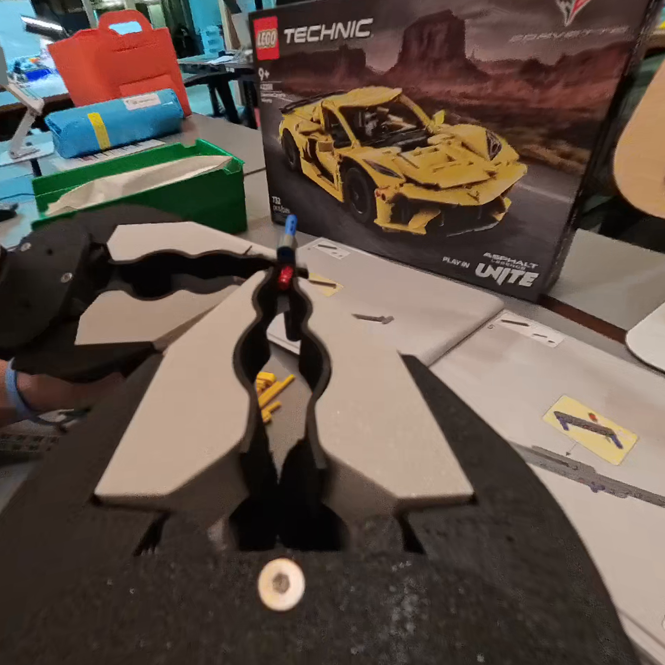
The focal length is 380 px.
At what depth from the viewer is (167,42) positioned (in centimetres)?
115.5

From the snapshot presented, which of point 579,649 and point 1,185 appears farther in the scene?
point 1,185

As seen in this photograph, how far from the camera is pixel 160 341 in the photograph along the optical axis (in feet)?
0.490

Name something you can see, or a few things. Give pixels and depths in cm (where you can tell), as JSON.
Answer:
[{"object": "beam", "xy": [292, 314]}, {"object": "green bin", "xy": [153, 192], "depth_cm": 46.1}, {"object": "red pin", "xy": [284, 276]}, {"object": "blue pin", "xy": [289, 229], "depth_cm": 15.3}]

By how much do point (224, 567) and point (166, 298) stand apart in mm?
126

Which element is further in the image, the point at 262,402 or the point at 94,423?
the point at 262,402

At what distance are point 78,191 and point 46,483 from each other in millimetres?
492

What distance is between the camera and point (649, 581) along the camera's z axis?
0.224 metres

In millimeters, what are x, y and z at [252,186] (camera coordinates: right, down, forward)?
(-165, -291, 732)

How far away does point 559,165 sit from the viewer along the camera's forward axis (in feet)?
1.097

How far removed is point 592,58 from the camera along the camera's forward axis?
289 millimetres

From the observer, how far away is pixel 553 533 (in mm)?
64

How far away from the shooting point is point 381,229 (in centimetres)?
47.4

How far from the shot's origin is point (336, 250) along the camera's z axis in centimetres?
51.4

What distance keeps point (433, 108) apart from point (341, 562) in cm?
40.6

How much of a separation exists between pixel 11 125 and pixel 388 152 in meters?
3.103

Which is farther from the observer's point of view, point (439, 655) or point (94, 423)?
point (94, 423)

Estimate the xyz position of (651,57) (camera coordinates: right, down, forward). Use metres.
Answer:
(0.938, -0.830, 1.246)
